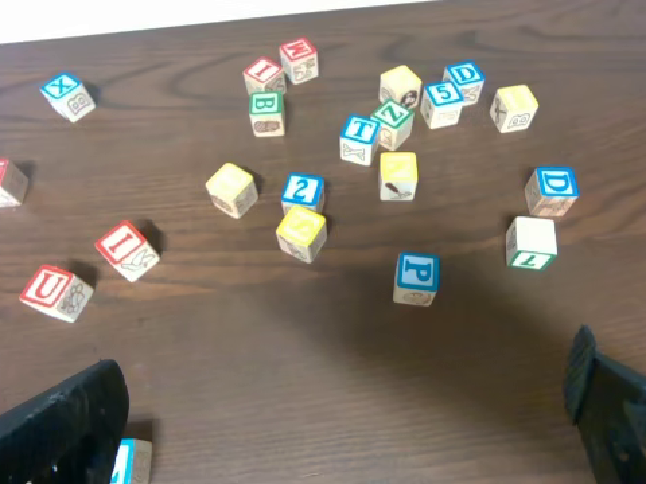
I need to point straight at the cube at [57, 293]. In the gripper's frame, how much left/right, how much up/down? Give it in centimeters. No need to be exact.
To line the gripper up with the cube at [57, 293] in its own frame, it should move 21 centimeters to the left and 9 centimeters down.
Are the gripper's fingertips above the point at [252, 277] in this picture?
No.
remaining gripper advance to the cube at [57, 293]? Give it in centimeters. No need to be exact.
The axial distance from the jaws to the cube at [57, 293] is 20 centimeters.
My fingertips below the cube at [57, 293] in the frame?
Yes.
